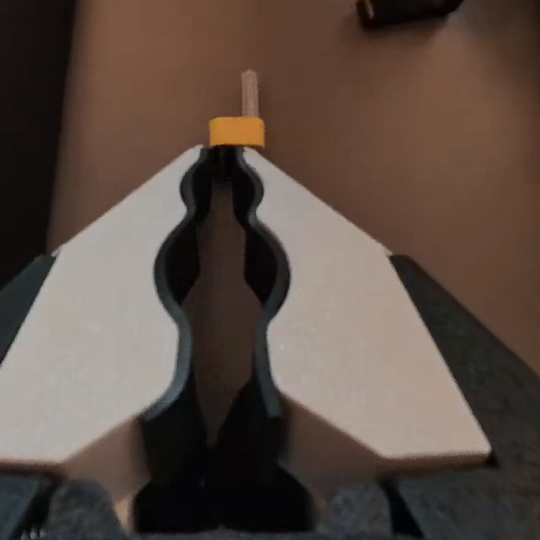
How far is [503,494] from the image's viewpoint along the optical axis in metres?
0.07

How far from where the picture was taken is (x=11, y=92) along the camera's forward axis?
0.13 m

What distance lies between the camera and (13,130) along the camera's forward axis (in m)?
0.13

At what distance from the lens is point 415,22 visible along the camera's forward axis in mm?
166

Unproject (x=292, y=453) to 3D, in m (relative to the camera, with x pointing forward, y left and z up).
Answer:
(0.075, -0.002, -0.024)

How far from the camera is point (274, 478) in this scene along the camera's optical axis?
0.14 meters

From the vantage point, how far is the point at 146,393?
0.238ft

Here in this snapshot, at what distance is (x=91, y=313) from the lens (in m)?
0.08

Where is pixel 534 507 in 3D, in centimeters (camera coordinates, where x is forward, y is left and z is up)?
(6.5, -2.8, -2.5)

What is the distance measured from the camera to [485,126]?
0.17 meters

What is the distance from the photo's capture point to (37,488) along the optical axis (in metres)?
0.06
